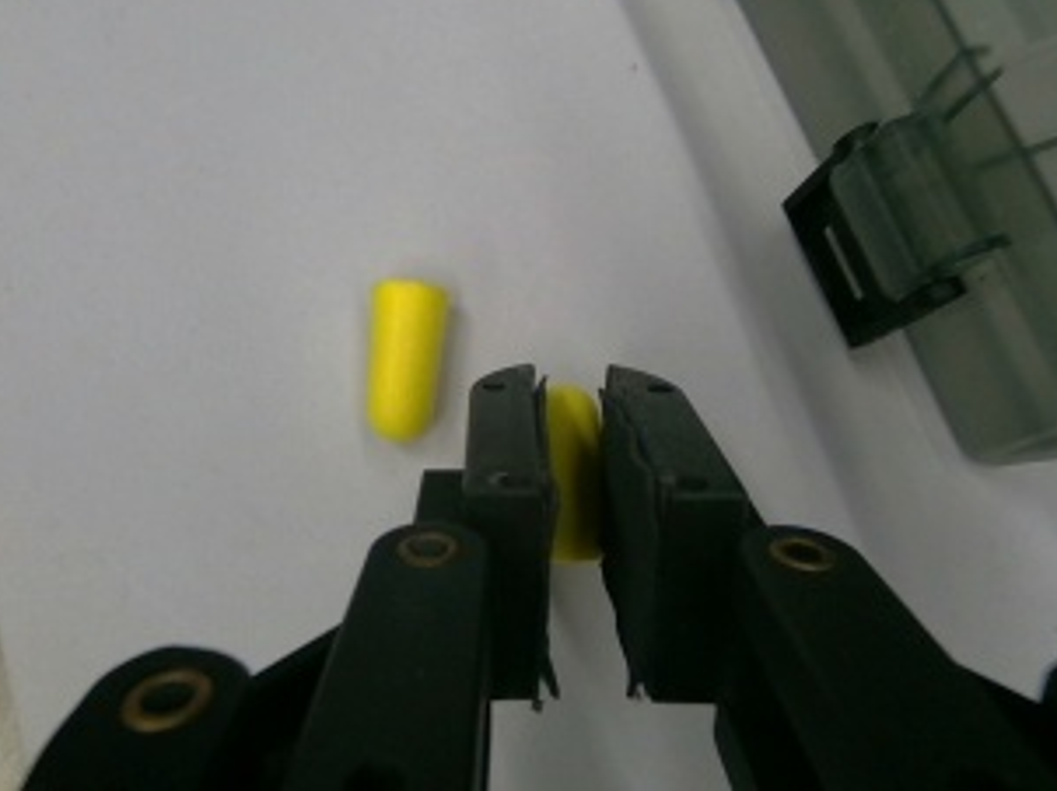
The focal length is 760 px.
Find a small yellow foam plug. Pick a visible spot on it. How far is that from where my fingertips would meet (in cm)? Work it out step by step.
Where the fingertips would meet: at (552, 415), depth ≈ 11.2 cm
Small yellow foam plug: at (407, 306), depth ≈ 11.8 cm
Ahead = object depth - fingertip depth = 11.8 - 11.2 = 0.6 cm
Right of the fingertips ≈ -2.2 cm
Down from the fingertips ≈ -1.6 cm
Straight-line distance = √(ahead² + right² + down²) = √(0.6² + (-2.2)² + (-1.6)²) = 2.8 cm
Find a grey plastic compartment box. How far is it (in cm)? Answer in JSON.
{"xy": [1027, 225], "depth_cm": 9.0}
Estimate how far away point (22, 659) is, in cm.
12.0
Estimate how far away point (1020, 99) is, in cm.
10.4
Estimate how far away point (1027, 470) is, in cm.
12.2
